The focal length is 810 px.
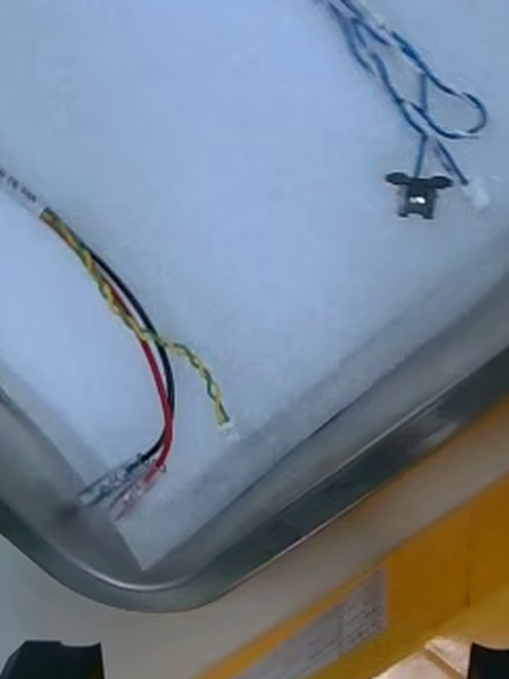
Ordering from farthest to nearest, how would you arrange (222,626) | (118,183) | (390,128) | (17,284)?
(222,626) > (17,284) > (118,183) > (390,128)

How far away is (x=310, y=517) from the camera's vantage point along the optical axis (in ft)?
0.716

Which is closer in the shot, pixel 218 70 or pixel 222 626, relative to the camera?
pixel 218 70

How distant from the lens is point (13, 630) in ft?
1.013

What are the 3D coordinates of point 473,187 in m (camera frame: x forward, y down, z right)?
(0.195, -0.037, 0.054)

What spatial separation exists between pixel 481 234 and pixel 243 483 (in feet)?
0.316

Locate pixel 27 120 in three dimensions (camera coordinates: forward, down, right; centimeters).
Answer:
(21.4, -5.8, -6.0)

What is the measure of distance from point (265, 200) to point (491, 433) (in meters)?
0.093

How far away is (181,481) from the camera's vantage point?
0.245 meters

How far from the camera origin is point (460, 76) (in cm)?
18.5

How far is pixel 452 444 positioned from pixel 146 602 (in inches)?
3.89

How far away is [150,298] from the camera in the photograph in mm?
229

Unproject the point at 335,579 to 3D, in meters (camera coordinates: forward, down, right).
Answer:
(0.265, 0.076, 0.026)

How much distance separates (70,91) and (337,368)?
102mm

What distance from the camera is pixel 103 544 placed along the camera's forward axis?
0.247 m

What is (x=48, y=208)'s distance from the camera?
224mm

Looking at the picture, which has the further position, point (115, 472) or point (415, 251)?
point (115, 472)

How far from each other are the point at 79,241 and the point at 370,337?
8.5 centimetres

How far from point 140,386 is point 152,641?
0.347 ft

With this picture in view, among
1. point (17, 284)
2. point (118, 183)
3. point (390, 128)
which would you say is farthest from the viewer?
point (17, 284)

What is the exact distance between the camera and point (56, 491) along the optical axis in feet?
0.817

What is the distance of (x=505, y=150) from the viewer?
0.622 ft

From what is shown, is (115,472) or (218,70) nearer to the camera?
(218,70)
